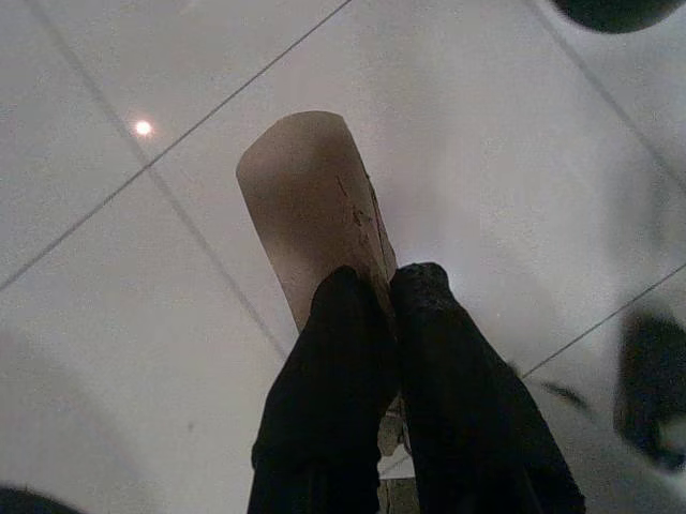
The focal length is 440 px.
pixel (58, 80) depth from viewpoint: 591 millimeters
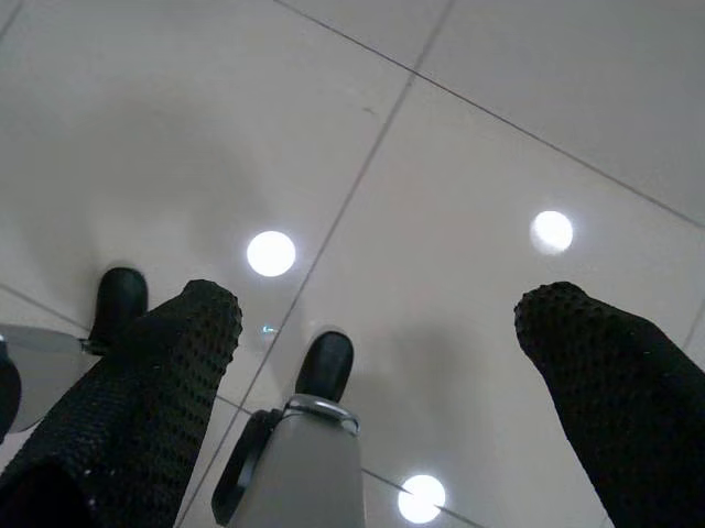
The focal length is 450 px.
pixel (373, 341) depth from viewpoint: 601 millimeters
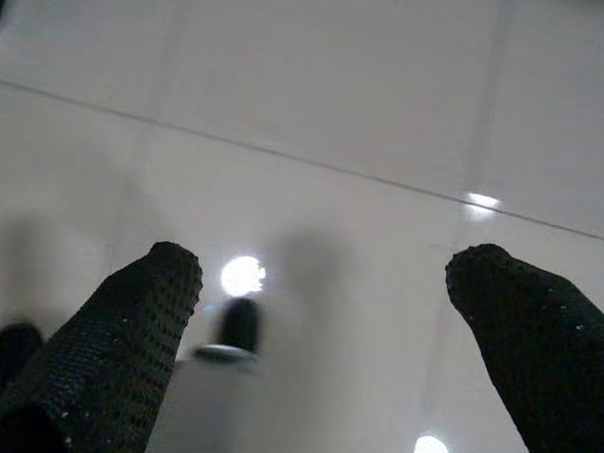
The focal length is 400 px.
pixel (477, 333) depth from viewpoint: 90 millimeters
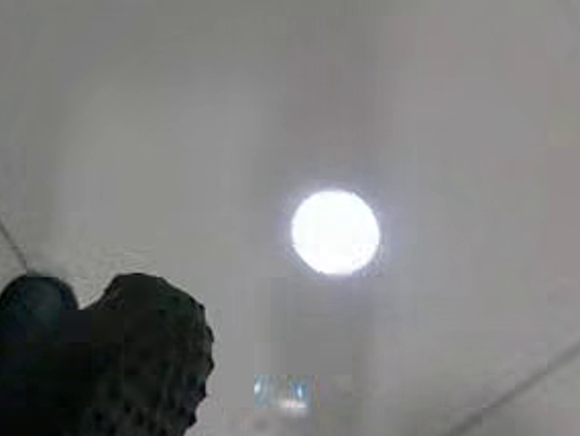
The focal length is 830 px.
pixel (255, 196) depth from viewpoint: 623 millimeters
